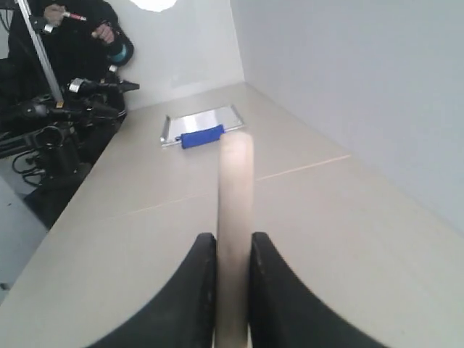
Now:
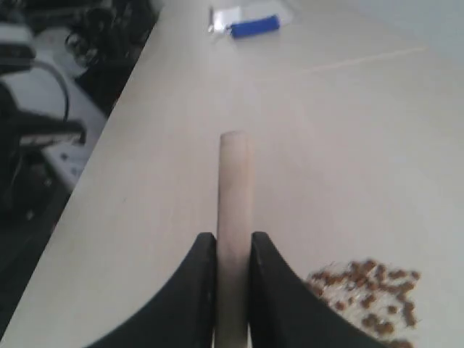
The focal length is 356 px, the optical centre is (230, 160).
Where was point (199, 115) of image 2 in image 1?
[132, 237]
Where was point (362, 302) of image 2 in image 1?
out of view
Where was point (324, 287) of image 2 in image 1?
out of view
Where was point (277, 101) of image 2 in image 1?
[210, 217]
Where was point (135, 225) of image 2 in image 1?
out of view
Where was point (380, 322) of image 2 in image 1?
out of view
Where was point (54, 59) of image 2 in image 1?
[5, 177]
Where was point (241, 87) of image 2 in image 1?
[178, 202]
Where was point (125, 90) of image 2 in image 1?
[65, 210]
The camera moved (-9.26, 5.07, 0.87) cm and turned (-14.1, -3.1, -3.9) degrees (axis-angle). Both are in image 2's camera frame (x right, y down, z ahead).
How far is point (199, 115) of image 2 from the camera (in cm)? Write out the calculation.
In image 1: (132, 237)
Lens distortion: small
Corrected for the turn = (132, 237) rotated by (14.1, 3.1, 3.9) degrees = (152, 142)
Shift in x = 152 - 199 = -47 px
Pixels from centre = 152 - 230 = -78 px
Depth = (focal length * move right - pixels from centre * move ahead) / shift = (356 * (-9.26) - (-78) * 0.87) / (-47) = (-3296.56 - (-67.86)) / (-47) = -3228.7 / (-47) = 68.7 cm
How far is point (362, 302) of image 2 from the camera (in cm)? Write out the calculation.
In image 1: out of view, so can't triangulate
Depth ≈ 32.2 cm
